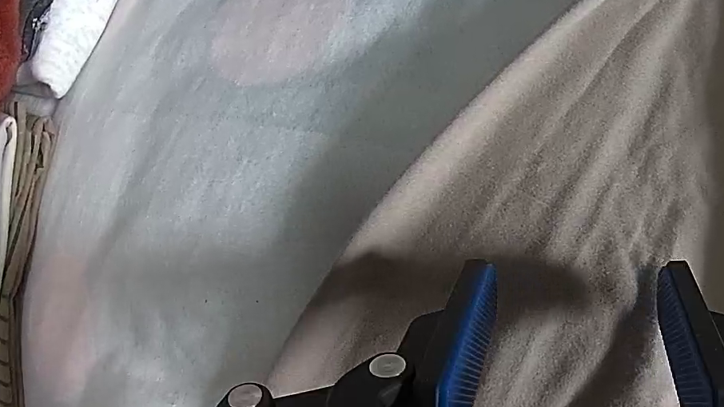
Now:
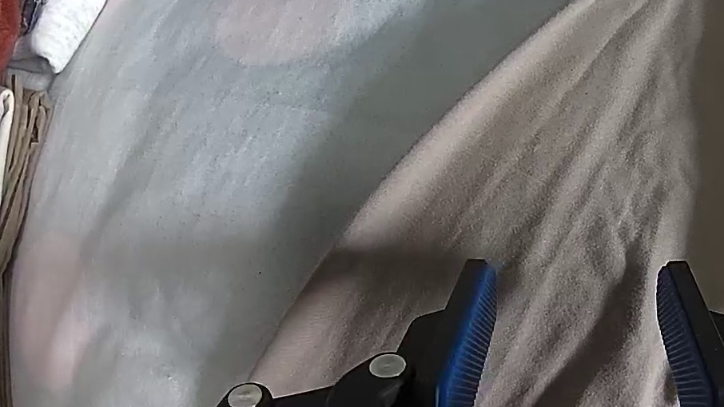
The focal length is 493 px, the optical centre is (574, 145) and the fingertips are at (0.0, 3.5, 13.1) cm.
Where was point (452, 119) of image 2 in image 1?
[450, 137]
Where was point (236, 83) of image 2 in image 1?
[232, 104]
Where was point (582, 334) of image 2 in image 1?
[592, 367]
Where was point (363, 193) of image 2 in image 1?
[361, 215]
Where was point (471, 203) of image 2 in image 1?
[470, 228]
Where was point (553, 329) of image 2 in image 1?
[560, 362]
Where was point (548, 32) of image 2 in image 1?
[551, 39]
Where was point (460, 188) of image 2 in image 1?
[459, 212]
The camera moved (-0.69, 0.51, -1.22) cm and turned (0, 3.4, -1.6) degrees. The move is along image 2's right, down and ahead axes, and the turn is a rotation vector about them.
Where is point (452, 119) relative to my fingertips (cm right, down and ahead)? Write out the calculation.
Same point in image 1: (450, 137)
Lens distortion: small
Corrected for the turn = (450, 137) rotated by (0, -3.4, 1.6) degrees = (419, 133)
Shift in x = 419 - 452 = -33 px
Pixels from centre = 419 - 574 = -155 px
Depth = (focal length * move right - pixels from centre * move ahead) / shift = (493 * (-0.69) - (-155) * (-1.22)) / (-33) = (-340.17 - 189.1) / (-33) = -529.27 / (-33) = 16.0 cm
Right of the camera = (x - centre x) * depth / focal length = (452 - 574) * 16.0 / 493 = -4.0 cm
Down from the camera = (y - centre y) * depth / focal length = (119 - 145) * 16.0 / 493 = -0.8 cm
From the fingertips = (right, down, depth) - fingertips = (-4.0, -0.8, 16.0) - (0.0, 3.5, 13.1) = (-4.0, -4.3, 2.9) cm
Is that point where the fingertips would close? no
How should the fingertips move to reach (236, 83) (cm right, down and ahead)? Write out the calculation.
Same point in image 1: (232, 104)
Lens distortion: significant, but it mostly cancels in the depth
Corrected for the turn = (232, 104) rotated by (0, -3.4, 1.6) degrees = (188, 92)
Shift in x = 188 - 236 = -48 px
Pixels from centre = 188 - 574 = -386 px
Depth = (focal length * move right - pixels from centre * move ahead) / shift = (493 * (-0.69) - (-386) * (-1.22)) / (-48) = (-340.17 - 470.92) / (-48) = -811.09 / (-48) = 16.9 cm
Right of the camera ~ -14.1 cm
Down from the camera ~ -2.6 cm
From the fingertips = (right, down, depth) - fingertips = (-14.1, -2.6, 16.9) - (0.0, 3.5, 13.1) = (-14.1, -6.1, 3.8) cm
Is that point where the fingertips would close? no
